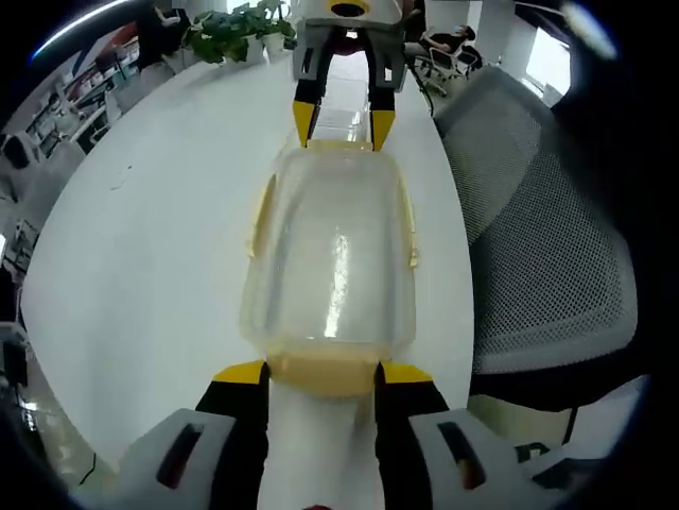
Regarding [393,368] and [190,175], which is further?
[190,175]

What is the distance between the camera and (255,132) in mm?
308

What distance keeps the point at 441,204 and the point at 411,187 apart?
0.043 m

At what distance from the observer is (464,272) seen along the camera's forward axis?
0.664ft

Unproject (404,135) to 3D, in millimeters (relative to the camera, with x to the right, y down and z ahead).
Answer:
(116, -193, 306)

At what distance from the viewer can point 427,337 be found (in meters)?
0.176

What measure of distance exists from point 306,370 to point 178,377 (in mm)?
148

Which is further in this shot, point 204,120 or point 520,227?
point 204,120

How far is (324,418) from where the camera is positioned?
0.147 m

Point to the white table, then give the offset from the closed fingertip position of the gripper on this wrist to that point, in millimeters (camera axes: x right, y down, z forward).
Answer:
[138,255], offset (-248, -53, 87)

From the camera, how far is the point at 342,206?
0.174 meters

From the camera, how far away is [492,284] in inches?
7.64

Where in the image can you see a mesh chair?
(541,244)

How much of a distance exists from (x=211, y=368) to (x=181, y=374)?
0.037 metres

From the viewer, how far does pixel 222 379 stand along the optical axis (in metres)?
0.080

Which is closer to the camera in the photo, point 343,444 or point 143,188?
point 343,444

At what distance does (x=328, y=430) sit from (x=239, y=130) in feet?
1.389

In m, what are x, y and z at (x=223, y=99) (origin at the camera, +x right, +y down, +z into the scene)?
(-0.259, -0.377, 0.393)

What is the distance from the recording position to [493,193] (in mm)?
230
